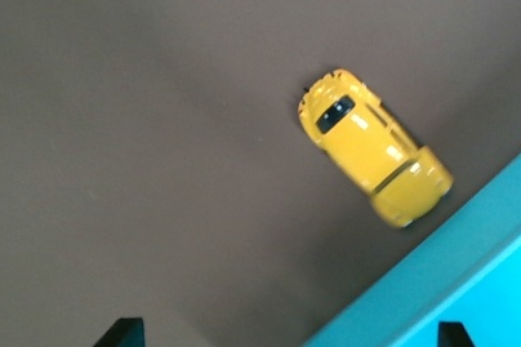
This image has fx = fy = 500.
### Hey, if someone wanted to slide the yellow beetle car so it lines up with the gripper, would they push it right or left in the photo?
left

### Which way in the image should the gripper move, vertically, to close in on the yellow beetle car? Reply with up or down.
up

